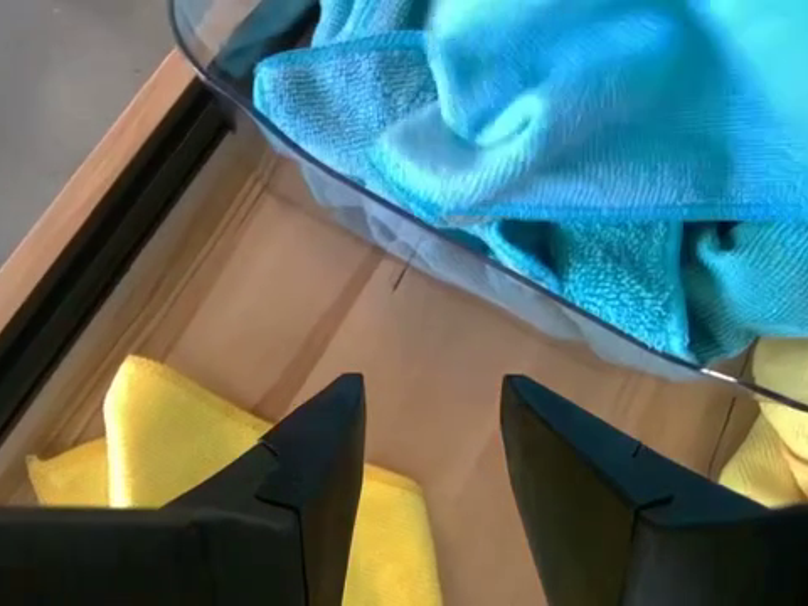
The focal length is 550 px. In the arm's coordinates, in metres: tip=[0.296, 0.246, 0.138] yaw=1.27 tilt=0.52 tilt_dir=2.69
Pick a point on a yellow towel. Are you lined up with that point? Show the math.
Yellow towel: pixel (179, 431)
Going straight down, the gripper lands at: (387, 401)
Offset right in the image ≈ -0.087 m
Offset up in the image ≈ -0.012 m
Image right, in the arm's axes = (cos(yaw), sin(yaw)) = (cos(1.27), sin(1.27)) = (0.296, 0.955)
Image up, in the arm's axes = (-sin(yaw), cos(yaw)) = (-0.955, 0.296)
Move = offset right × image right + offset up × image up = -0.087 × (0.296, 0.955) + (-0.012) × (-0.955, 0.296) = (-0.014, -0.087) m
Target = tip + move = (0.296, 0.246) + (-0.014, -0.087) = (0.282, 0.159) m
Length of the move = √((-0.014)² + (-0.087)²) = 0.088 m
Lined up (within 0.02 m)? 0.088 ≥ 0.02, so no
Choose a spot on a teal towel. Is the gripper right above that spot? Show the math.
Teal towel: pixel (625, 162)
Going straight down, the gripper lands at: (387, 401)
Offset right in the image ≈ 0.061 m
Offset up in the image ≈ 0.069 m
Image right, in the arm's axes = (cos(yaw), sin(yaw)) = (cos(1.27), sin(1.27)) = (0.296, 0.955)
Image up, in the arm's axes = (-sin(yaw), cos(yaw)) = (-0.955, 0.296)
Move = offset right × image right + offset up × image up = 0.061 × (0.296, 0.955) + 0.069 × (-0.955, 0.296) = (-0.048, 0.079) m
Target = tip + move = (0.296, 0.246) + (-0.048, 0.079) = (0.248, 0.325) m
Length of the move = √((-0.048)² + 0.079²) = 0.092 m
Lined up (within 0.02 m)? 0.092 ≥ 0.02, so no
